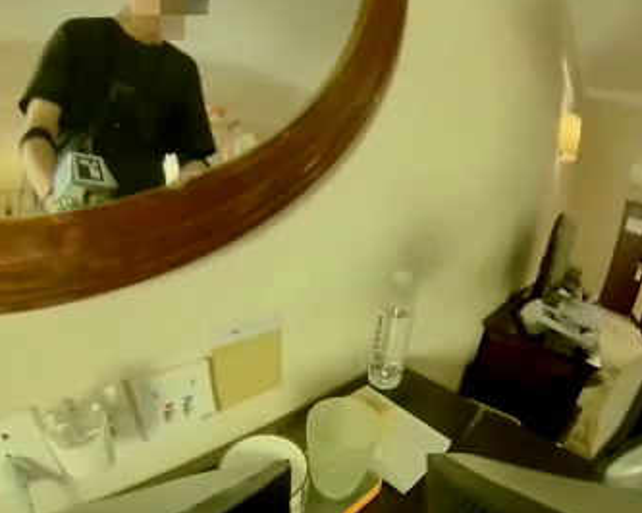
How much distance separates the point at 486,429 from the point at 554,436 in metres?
0.929

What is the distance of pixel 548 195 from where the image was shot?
1646 millimetres

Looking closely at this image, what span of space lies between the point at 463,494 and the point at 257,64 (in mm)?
366

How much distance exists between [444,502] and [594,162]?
431.5 cm

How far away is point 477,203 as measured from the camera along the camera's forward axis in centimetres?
76.6

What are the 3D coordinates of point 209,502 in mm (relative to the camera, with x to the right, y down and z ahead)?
(-31, 62, 57)

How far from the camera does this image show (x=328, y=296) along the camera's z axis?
17.23 inches

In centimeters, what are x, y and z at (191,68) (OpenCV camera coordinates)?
(-12.0, -17.6, 24.7)

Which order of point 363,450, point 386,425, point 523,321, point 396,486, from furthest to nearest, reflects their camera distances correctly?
1. point 523,321
2. point 386,425
3. point 396,486
4. point 363,450

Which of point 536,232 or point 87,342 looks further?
point 536,232

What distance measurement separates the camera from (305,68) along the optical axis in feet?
1.061

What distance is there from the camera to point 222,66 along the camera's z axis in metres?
0.265

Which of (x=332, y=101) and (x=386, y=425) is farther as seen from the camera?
(x=386, y=425)

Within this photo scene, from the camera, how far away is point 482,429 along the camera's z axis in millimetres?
384

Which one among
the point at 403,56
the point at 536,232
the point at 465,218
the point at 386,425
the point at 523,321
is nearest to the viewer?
the point at 386,425

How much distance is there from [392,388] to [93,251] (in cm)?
49.5

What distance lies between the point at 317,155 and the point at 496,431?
1.655 ft

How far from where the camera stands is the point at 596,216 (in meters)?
2.708

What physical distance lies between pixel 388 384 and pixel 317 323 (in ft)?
0.637

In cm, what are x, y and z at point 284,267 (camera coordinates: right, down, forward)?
(-4.7, 1.3, 37.4)

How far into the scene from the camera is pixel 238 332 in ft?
1.129

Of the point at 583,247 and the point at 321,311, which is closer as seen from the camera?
the point at 321,311

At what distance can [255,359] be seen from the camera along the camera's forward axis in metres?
0.368
